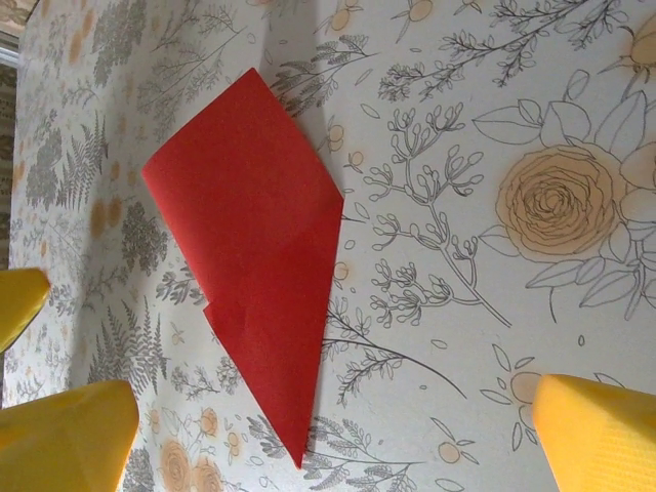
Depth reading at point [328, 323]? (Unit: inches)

7.8

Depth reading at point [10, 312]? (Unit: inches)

9.8

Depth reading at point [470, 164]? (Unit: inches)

6.2

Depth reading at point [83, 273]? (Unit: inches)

16.3

